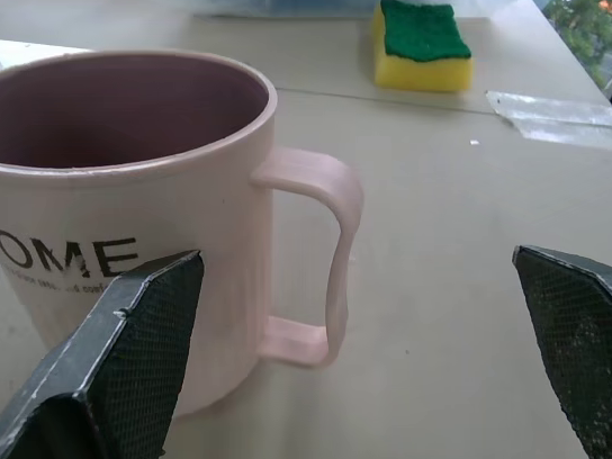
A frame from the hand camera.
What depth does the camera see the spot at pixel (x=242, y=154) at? 10.4 centimetres.
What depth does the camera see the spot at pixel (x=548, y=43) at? 39.5 centimetres.
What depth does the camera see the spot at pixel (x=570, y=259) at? 8.3 centimetres.
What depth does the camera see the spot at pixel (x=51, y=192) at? 8.9 centimetres.
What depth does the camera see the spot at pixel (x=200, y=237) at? 10.7 centimetres.
